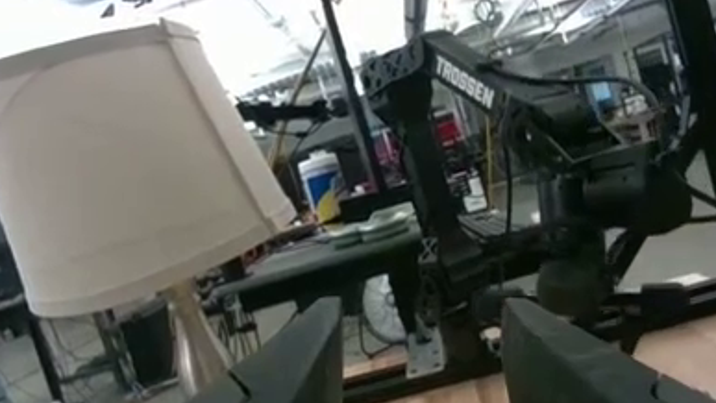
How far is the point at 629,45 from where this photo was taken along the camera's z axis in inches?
177.62

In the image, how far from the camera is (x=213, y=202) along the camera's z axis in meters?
0.541

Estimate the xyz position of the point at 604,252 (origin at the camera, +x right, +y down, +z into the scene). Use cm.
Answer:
(20.7, 4.3, 49.9)

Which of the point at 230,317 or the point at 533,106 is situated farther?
the point at 230,317

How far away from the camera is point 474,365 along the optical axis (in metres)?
0.789

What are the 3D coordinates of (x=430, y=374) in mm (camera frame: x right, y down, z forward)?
(97, 233, 798)

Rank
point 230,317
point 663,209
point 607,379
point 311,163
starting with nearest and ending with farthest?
point 607,379 → point 663,209 → point 230,317 → point 311,163

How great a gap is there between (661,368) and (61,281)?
626 millimetres

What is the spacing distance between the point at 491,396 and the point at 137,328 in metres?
3.531

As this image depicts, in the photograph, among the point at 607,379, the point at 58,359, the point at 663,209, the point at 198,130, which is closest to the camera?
the point at 607,379

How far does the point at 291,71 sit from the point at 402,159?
11.981 ft

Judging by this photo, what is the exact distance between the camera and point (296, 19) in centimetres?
422.2

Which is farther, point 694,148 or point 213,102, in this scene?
point 694,148

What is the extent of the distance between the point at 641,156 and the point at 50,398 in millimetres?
4407

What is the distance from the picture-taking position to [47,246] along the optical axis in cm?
52.5

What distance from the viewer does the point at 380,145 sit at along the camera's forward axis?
5.739ft

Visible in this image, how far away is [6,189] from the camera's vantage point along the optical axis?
1.699 ft

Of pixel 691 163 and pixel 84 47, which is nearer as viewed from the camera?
pixel 84 47

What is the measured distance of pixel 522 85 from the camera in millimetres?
540

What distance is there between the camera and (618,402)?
66 millimetres

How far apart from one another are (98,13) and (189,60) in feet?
11.485

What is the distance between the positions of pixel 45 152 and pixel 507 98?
1.323ft

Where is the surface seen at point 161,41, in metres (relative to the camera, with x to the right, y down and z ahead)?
(-0.174, -0.142, 0.541)
